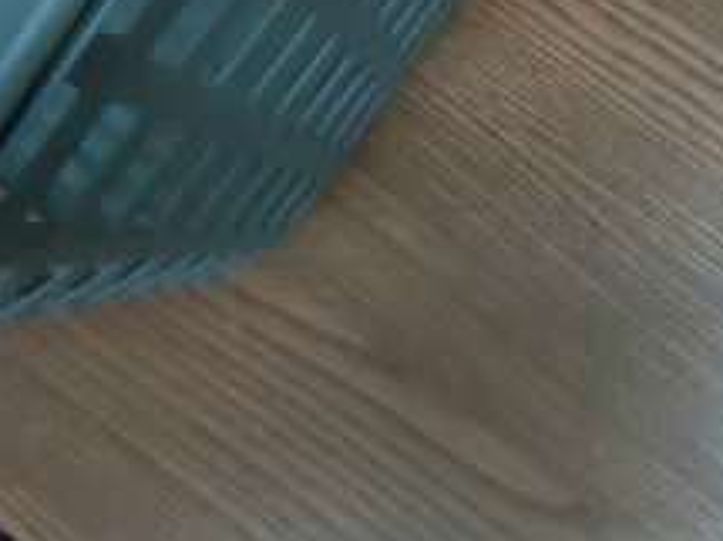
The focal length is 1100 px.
I want to know how far the point at <237, 78> is from the camera. Reply in plain English.
=> 0.24 metres.
I want to know how far the point at <603, 92> is from the camera. Reply in plain English.
=> 0.39 metres.
I want to know how far the point at <21, 438> is from the camera. Reply in plain English.
=> 0.45 metres.
I want to know how far the point at <714, 223> is from the camera. Reply in plain English.
=> 0.38 metres.
I want to know how far the point at <126, 75> is from the camera. Reply in plain English.
=> 0.20 metres.
I want to know how far the point at <479, 448> is from the camera. Reply in plain English.
=> 0.40 metres.
